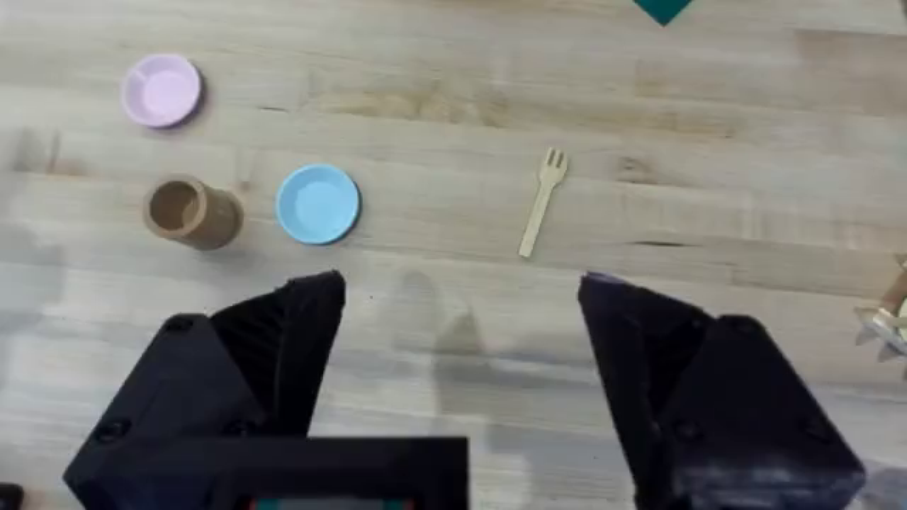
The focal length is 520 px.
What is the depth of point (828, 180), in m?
0.497
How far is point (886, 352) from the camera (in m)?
0.467
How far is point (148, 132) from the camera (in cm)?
52.1
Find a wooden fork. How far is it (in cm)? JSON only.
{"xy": [553, 172], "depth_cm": 49.9}
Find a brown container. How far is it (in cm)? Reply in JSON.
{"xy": [193, 211], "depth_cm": 48.0}
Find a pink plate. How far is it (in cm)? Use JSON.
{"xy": [162, 84], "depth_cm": 52.6}
